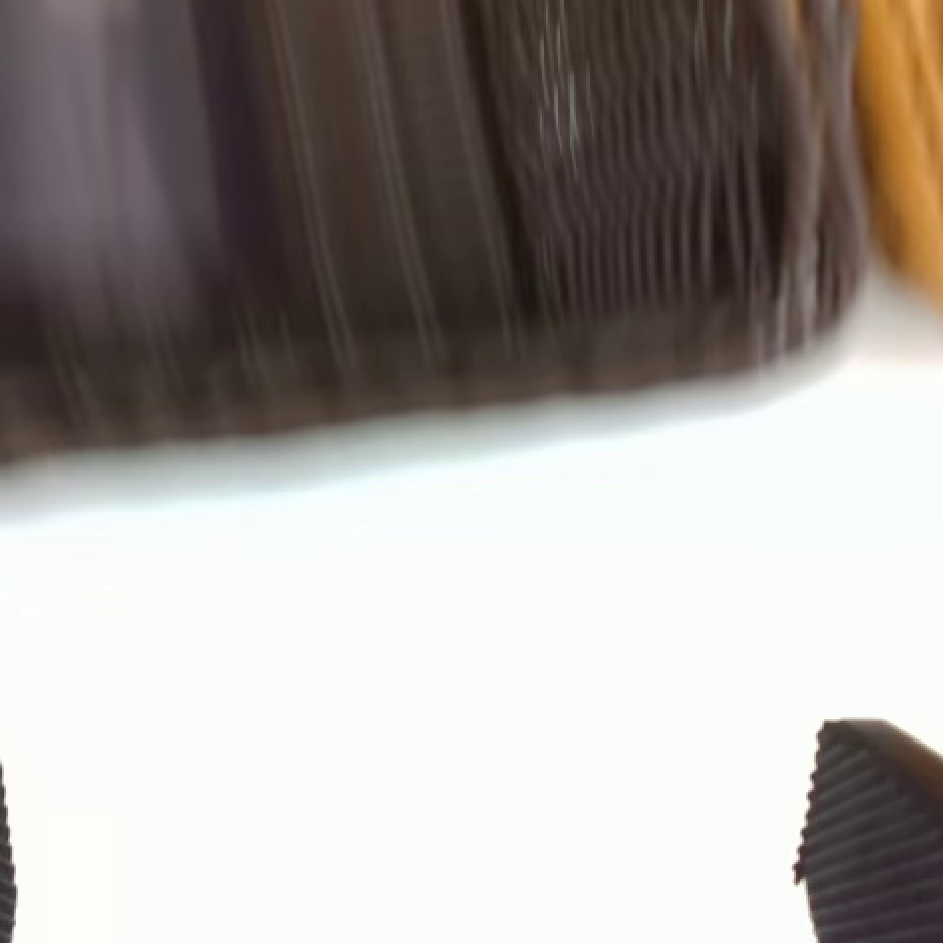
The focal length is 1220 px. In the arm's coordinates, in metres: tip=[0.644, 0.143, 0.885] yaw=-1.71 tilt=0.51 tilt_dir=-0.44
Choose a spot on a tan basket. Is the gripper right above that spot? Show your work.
Tan basket: at (937, 222)
Going straight down, the gripper lands at: (280, 654)
Offset right in the image ≈ 0.124 m
Offset up in the image ≈ 0.087 m
Image right, in the arm's axes = (cos(yaw), sin(yaw)) = (cos(-1.71), sin(-1.71)) = (-0.139, -0.990)
Image up, in the arm's axes = (-sin(yaw), cos(yaw)) = (0.990, -0.139)
Move = offset right * image right + offset up * image up = 0.124 * (-0.139, -0.990) + 0.087 * (0.990, -0.139) = (0.069, -0.135) m
New position = tip + move = (0.644, 0.143) + (0.069, -0.135) = (0.713, 0.008) m
Distance to move = sqrt(0.069^2 + (-0.135)^2) = 0.152 m
Lined up (within 0.02 m)? 0.152 >= 0.02, so no
